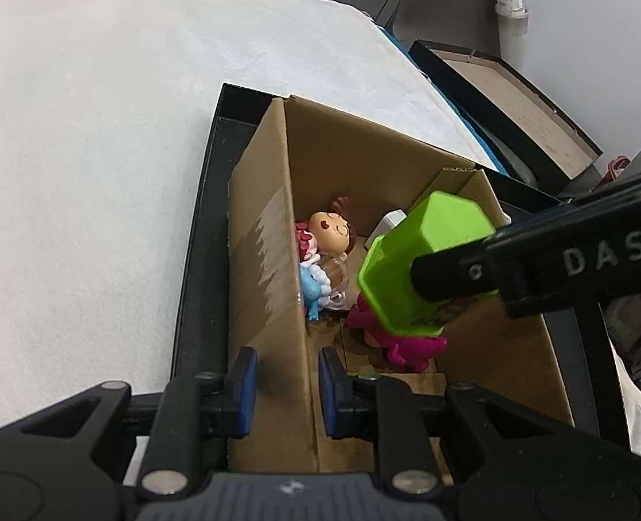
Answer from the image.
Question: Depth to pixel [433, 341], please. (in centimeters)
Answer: 25.2cm.

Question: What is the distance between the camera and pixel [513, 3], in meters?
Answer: 0.774m.

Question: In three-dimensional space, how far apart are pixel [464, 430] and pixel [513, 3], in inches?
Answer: 40.3in.

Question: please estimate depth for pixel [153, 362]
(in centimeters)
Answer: 21.4cm.

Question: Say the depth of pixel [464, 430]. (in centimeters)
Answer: 7.7cm.

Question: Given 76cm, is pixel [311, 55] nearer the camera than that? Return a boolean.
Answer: True

